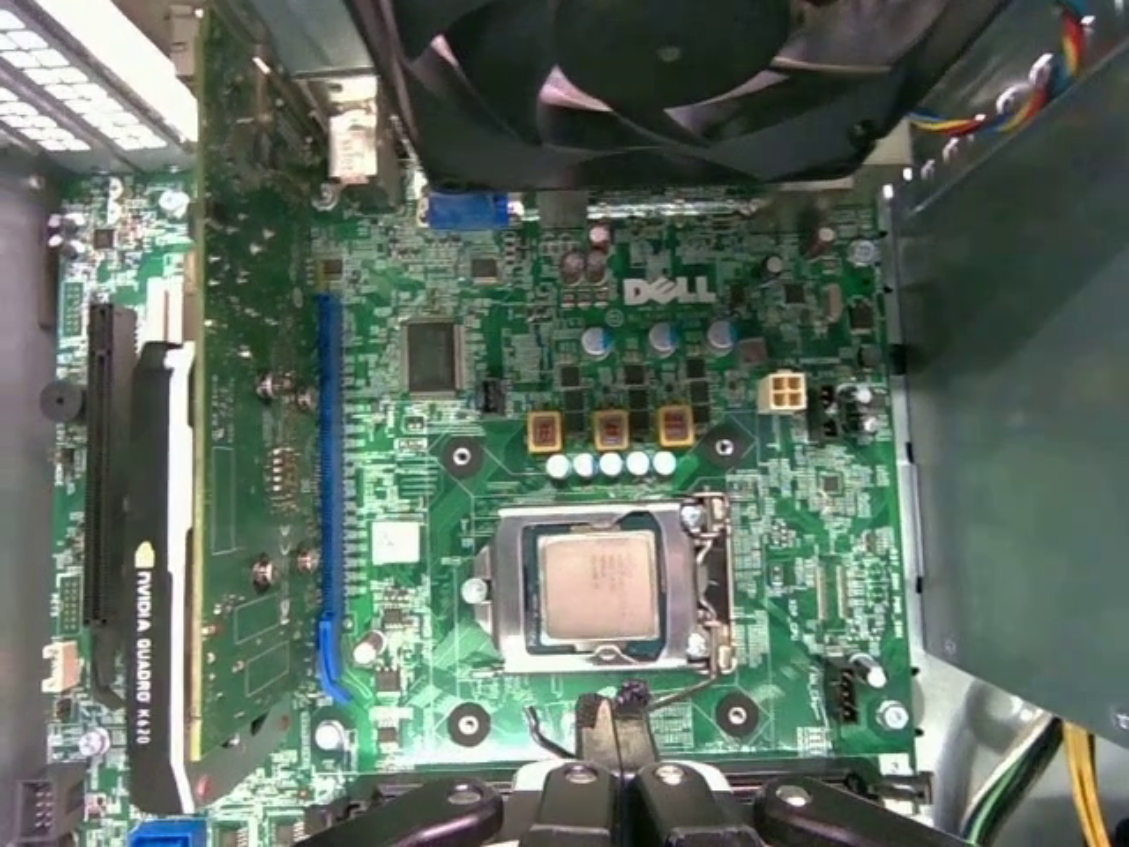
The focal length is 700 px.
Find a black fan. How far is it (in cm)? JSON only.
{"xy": [512, 92], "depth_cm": 13.2}
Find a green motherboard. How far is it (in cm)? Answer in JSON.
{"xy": [523, 352], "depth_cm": 20.3}
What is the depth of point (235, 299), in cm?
14.3
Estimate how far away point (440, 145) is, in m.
0.14
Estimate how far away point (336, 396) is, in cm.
19.6
